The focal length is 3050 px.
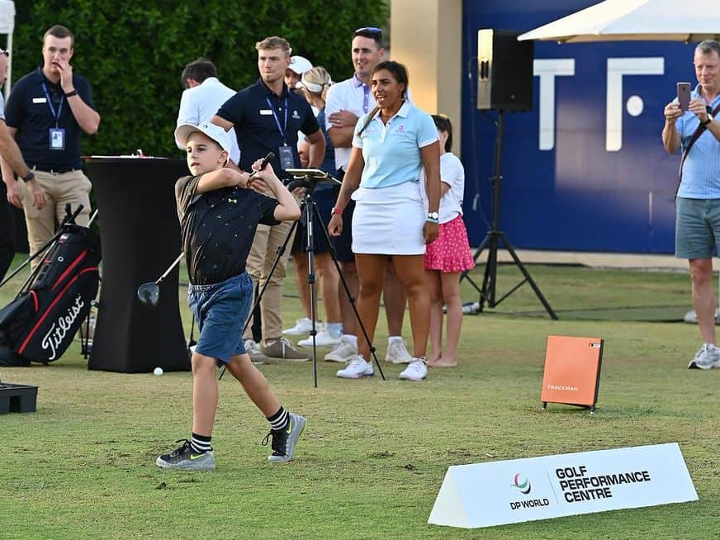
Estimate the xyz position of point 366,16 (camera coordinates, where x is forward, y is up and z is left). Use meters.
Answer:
(37.52, 3.13, -0.08)

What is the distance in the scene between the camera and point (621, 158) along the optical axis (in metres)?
35.5

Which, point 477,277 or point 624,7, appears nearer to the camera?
point 624,7

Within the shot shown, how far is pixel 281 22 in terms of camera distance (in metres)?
36.3

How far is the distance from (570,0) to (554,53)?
75 centimetres

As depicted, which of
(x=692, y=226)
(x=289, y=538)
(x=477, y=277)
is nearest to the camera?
(x=289, y=538)

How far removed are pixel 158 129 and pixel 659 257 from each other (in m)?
6.01

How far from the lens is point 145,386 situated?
1724cm

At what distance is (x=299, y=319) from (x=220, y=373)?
5033 millimetres

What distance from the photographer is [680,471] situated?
37.6 ft

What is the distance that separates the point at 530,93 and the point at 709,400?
10.5m

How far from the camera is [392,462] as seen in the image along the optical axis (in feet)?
42.0

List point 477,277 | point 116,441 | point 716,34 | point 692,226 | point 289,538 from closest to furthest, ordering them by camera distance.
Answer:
point 289,538, point 116,441, point 692,226, point 716,34, point 477,277

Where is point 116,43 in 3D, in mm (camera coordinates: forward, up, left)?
(35131, 2616, 2816)

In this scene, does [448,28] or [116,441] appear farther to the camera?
[448,28]

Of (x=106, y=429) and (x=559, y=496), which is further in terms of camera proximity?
(x=106, y=429)

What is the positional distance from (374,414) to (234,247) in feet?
9.61

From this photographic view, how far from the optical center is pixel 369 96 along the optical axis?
20.7 m

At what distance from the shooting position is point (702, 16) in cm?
2298

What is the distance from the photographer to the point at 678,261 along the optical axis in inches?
1380

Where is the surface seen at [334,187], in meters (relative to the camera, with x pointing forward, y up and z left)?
(21.12, 0.57, 0.17)

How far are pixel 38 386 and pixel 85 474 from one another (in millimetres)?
4622

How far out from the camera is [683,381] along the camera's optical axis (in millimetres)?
18304
